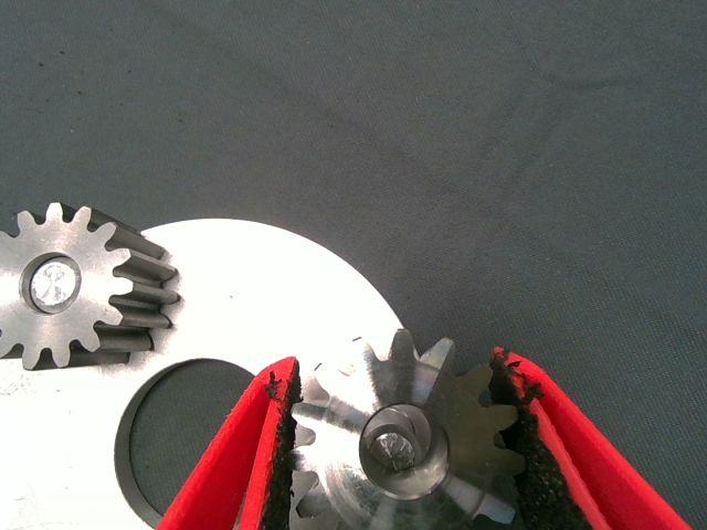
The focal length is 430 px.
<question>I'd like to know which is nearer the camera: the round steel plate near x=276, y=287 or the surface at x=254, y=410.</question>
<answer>The surface at x=254, y=410.</answer>
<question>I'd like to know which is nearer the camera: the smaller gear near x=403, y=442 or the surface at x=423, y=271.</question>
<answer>The smaller gear near x=403, y=442.</answer>
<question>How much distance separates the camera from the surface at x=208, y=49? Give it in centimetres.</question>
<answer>Around 16.1 centimetres.</answer>
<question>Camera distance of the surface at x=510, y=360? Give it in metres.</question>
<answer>Around 0.090 metres.</answer>
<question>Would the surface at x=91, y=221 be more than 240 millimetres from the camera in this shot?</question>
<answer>No.</answer>
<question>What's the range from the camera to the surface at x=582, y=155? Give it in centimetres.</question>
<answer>Around 15.1 centimetres.</answer>
